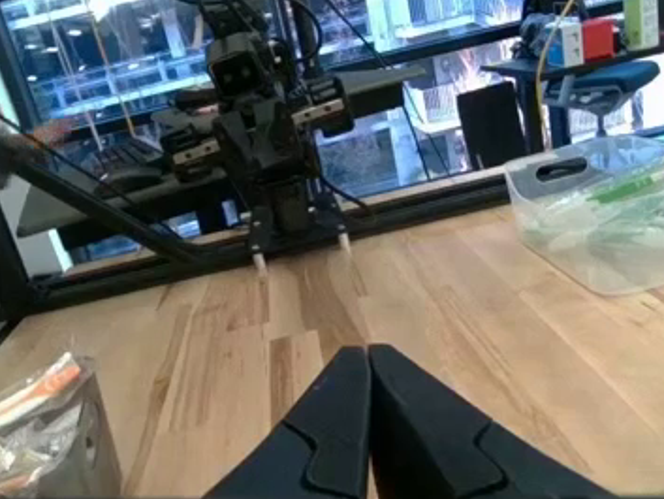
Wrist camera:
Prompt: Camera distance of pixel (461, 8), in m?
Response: 3.683

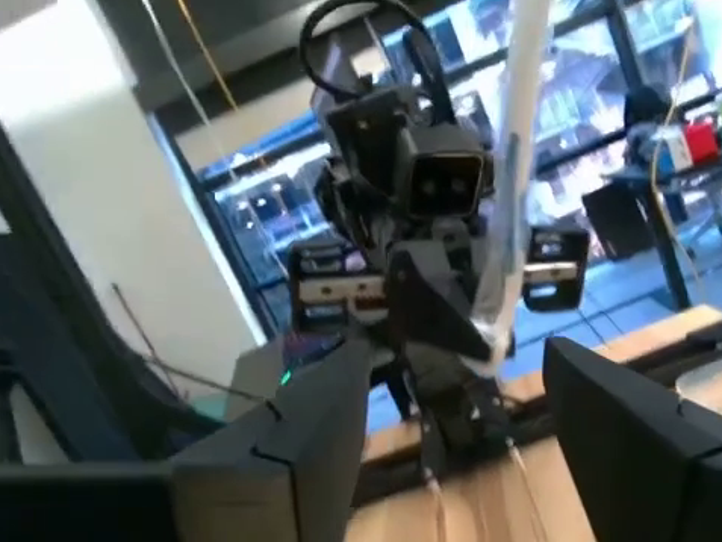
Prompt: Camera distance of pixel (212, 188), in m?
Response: 3.717

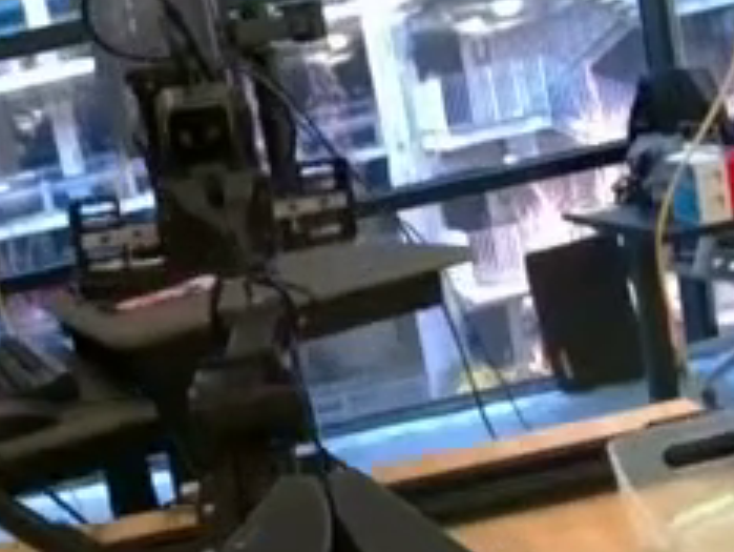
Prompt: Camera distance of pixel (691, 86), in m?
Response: 3.585

